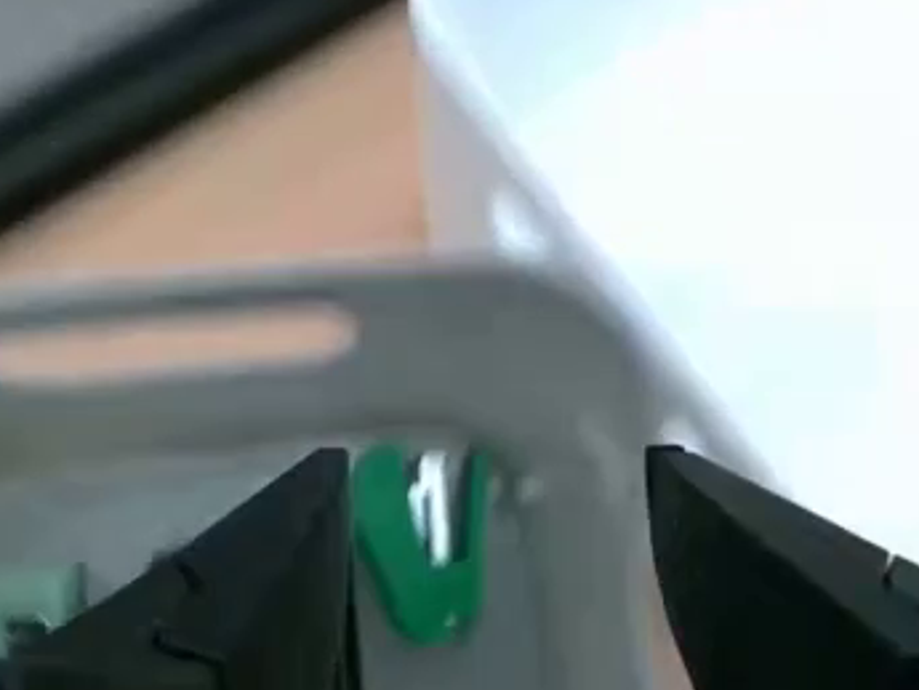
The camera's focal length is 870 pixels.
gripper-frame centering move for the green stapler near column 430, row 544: left: 0.7 centimeters, down: 4.3 centimeters
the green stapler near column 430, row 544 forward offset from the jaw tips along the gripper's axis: 4.8 centimeters
